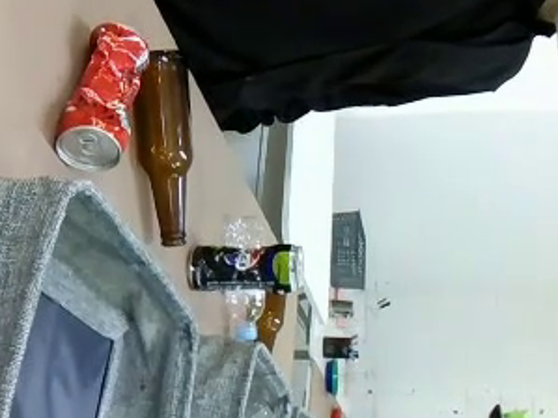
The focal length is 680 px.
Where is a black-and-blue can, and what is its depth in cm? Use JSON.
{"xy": [239, 267], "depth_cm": 78.9}
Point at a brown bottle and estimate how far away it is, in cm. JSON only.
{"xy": [163, 144], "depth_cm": 64.2}
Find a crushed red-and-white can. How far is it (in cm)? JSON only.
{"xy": [103, 96], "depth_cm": 51.9}
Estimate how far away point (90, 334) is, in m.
0.558
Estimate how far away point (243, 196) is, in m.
1.026
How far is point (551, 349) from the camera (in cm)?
345.1
